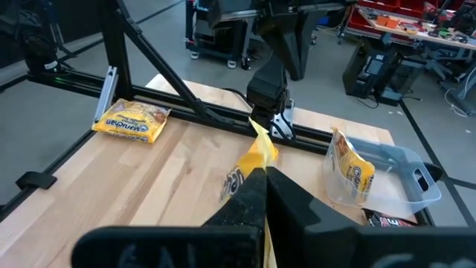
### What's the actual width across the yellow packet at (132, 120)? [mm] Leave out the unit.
134

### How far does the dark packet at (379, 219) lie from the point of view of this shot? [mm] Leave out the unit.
443

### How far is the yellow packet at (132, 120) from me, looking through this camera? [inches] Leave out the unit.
21.4

